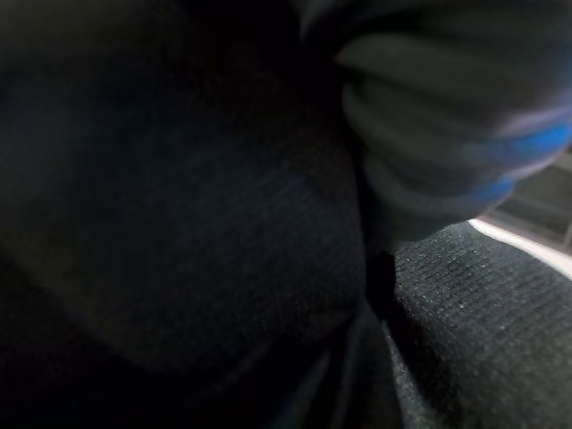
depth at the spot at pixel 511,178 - 6cm
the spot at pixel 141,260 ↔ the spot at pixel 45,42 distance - 6cm
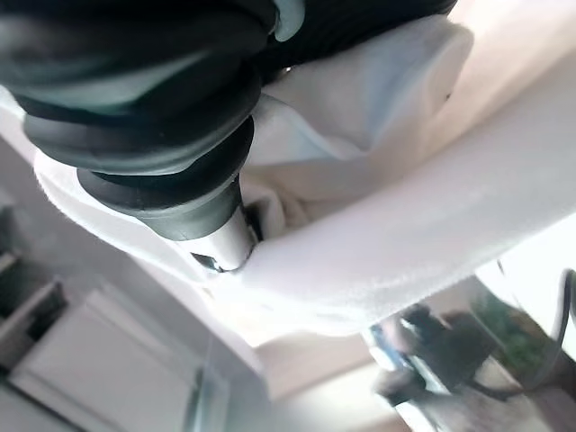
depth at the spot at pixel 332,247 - 10cm
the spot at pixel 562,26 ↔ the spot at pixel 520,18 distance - 3cm
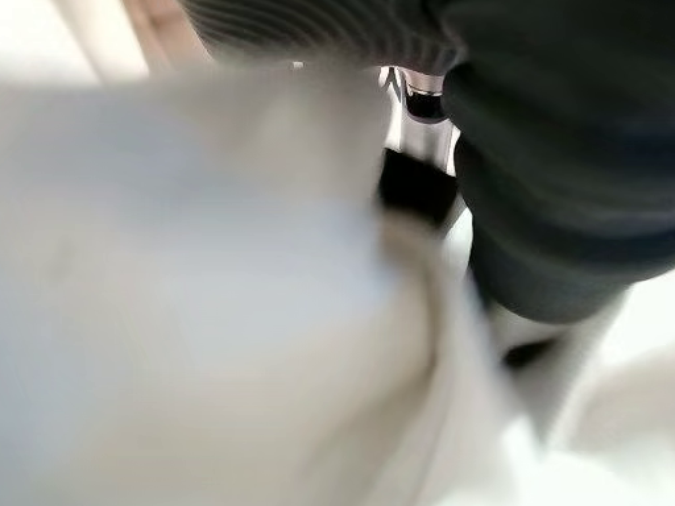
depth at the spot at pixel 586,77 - 5cm
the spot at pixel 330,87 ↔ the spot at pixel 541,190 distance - 6cm
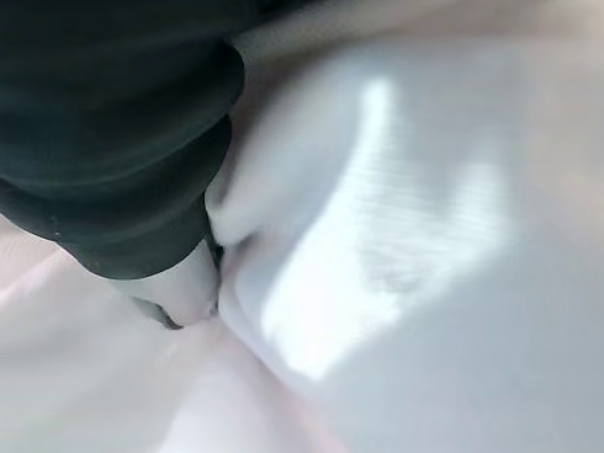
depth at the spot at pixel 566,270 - 9cm
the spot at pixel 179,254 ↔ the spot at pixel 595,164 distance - 9cm
